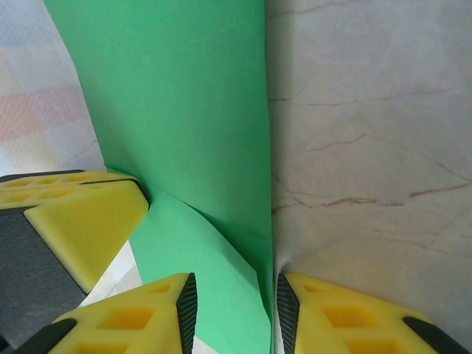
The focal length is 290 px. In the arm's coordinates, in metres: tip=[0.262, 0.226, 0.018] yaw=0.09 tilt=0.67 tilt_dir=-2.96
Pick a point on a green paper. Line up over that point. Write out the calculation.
Green paper: pixel (238, 328)
Where the gripper would land: (250, 273)
Offset right in the image: about -0.006 m
Offset up in the image: about -0.038 m
Image right, in the arm's axes = (cos(yaw), sin(yaw)) = (cos(0.09), sin(0.09)) = (0.996, 0.090)
Image up, in the arm's axes = (-sin(yaw), cos(yaw)) = (-0.090, 0.996)
Move = offset right * image right + offset up * image up = -0.006 * (0.996, 0.090) + (-0.038) * (-0.090, 0.996) = (-0.003, -0.038) m
Target = tip + move = (0.262, 0.226) + (-0.003, -0.038) = (0.259, 0.188) m
Length of the move = sqrt((-0.003)^2 + (-0.038)^2) = 0.038 m
Lined up before the move (within 0.02 m)? 0.038 >= 0.02, so no
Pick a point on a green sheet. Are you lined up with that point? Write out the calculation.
Green sheet: pixel (171, 70)
Where the gripper would land: (250, 273)
Offset right in the image: about -0.027 m
Offset up in the image: about 0.063 m
Image right, in the arm's axes = (cos(yaw), sin(yaw)) = (cos(0.09), sin(0.09)) = (0.996, 0.090)
Image up, in the arm's axes = (-sin(yaw), cos(yaw)) = (-0.090, 0.996)
Move = offset right * image right + offset up * image up = -0.027 * (0.996, 0.090) + 0.063 * (-0.090, 0.996) = (-0.033, 0.060) m
Target = tip + move = (0.262, 0.226) + (-0.033, 0.060) = (0.229, 0.286) m
Length of the move = sqrt((-0.033)^2 + 0.060^2) = 0.068 m
Lined up (within 0.02 m)? 0.068 >= 0.02, so no
